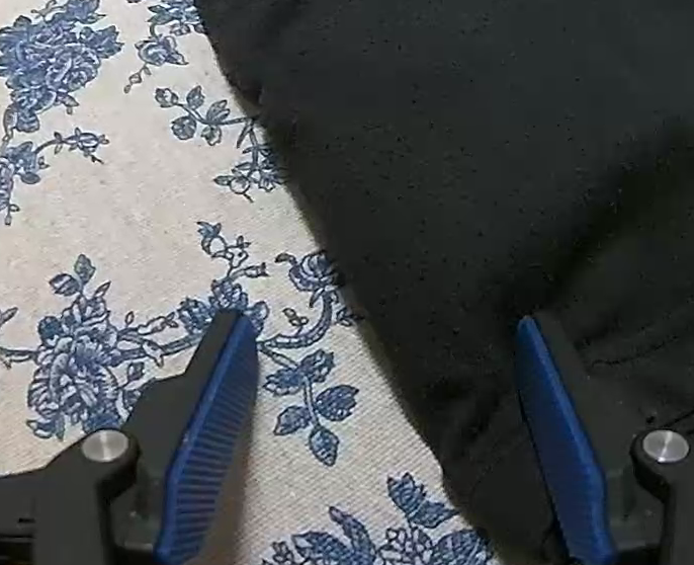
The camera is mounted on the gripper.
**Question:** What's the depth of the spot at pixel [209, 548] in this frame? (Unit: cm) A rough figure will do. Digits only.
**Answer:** 12

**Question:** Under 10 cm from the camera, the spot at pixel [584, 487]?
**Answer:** Yes

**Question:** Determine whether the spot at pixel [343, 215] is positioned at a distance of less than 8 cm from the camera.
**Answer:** No

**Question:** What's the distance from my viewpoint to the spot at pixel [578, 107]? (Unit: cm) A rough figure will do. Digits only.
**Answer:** 15

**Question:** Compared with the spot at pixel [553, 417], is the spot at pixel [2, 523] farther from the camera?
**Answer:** No

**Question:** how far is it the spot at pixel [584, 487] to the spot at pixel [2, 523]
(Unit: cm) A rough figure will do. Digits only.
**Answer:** 8

